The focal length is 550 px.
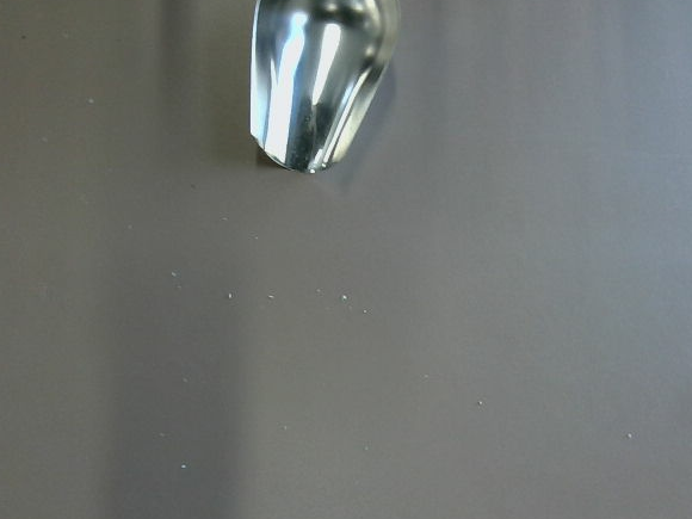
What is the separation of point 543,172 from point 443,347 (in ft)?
0.486

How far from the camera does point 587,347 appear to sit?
0.393m

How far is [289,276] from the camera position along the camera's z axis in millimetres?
394

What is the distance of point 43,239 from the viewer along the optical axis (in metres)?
0.393

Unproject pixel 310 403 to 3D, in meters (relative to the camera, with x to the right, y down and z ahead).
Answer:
(-0.025, 0.101, 0.386)

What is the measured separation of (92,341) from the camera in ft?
1.271

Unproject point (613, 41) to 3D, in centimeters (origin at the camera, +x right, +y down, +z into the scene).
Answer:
(20.2, -16.5, 41.1)

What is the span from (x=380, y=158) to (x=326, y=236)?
0.229 feet

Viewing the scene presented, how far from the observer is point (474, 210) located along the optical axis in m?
0.399

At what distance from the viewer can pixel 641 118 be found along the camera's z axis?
0.407 meters

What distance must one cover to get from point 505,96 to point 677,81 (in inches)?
5.19

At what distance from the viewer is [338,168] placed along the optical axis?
40.0 cm

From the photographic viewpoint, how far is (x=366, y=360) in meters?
0.389

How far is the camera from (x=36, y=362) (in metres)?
0.385

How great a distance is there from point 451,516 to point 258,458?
0.458 feet

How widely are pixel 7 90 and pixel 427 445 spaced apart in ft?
1.293

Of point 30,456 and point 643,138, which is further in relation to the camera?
point 643,138

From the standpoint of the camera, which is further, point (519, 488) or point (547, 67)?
point (547, 67)

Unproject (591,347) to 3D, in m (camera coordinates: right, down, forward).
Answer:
(0.176, 0.063, 0.393)

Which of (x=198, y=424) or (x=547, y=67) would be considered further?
(x=547, y=67)

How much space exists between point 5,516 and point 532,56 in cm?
49.5
